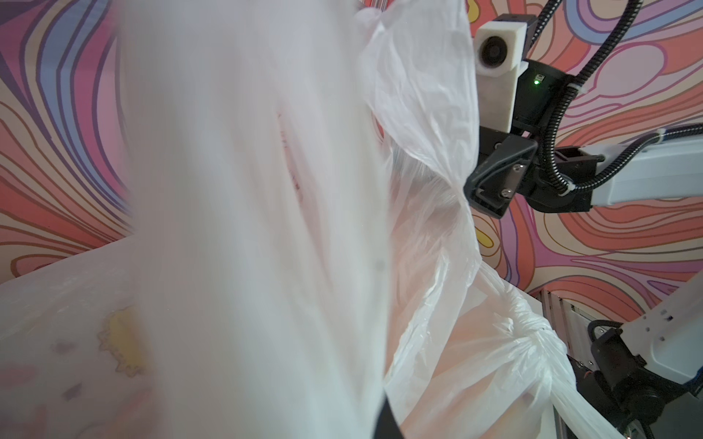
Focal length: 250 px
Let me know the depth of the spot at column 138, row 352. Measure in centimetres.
approx. 30.9 cm

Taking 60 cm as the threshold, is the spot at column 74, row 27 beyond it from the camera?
no

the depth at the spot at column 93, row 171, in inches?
approx. 14.6 in

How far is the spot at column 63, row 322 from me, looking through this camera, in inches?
approx. 12.3 in

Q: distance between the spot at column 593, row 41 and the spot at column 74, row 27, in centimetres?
approx. 84.9 cm

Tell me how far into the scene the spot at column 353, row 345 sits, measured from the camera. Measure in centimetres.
approx. 12.2 cm

